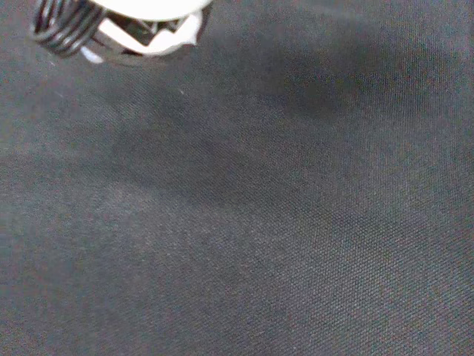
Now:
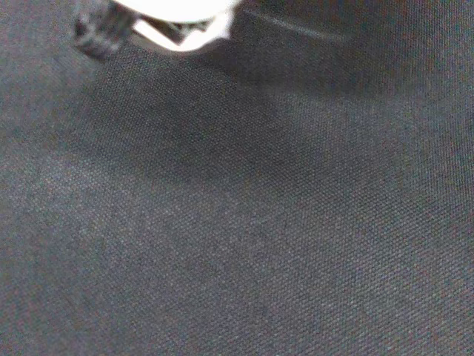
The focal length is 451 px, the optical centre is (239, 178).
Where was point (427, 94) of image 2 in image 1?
[419, 134]
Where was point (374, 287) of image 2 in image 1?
[373, 294]
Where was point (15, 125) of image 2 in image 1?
[83, 161]
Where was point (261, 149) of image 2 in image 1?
[281, 180]
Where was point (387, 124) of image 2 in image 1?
[385, 159]
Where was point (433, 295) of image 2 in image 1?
[422, 301]
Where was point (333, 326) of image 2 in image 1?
[339, 325]
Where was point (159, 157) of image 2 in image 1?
[198, 186]
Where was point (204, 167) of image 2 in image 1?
[234, 194]
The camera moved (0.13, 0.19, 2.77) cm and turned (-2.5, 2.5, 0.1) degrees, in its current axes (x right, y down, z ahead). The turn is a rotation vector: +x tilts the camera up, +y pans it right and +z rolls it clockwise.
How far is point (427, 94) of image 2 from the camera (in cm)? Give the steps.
Match in image 1: (419, 134)
Lens distortion: small
Corrected for the turn = (419, 134) rotated by (2.5, -2.5, -0.1) degrees = (397, 115)
Shift in x = 397 − 427 = -30 px
Pixels from centre = 397 − 239 = 158 px
Depth = (focal length × move right − pixels from centre × move ahead) / shift = (451 × 0.13 − 158 × 2.77) / (-30) = (58.63 − 437.66) / (-30) = -379.03 / (-30) = 12.6 cm
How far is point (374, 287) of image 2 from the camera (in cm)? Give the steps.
Match in image 1: (373, 294)
Lens distortion: small
Corrected for the turn = (373, 294) rotated by (2.5, -2.5, -0.1) degrees = (351, 272)
Shift in x = 351 − 374 = -23 px
Pixels from centre = 351 − 239 = 112 px
Depth = (focal length × move right − pixels from centre × move ahead) / shift = (451 × 0.13 − 112 × 2.77) / (-23) = (58.63 − 310.24) / (-23) = -251.61 / (-23) = 10.9 cm
